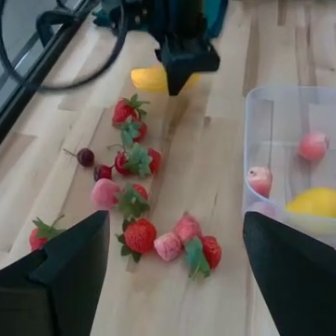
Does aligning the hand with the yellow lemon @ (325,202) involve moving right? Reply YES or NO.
YES

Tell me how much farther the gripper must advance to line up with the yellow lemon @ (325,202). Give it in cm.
15.5

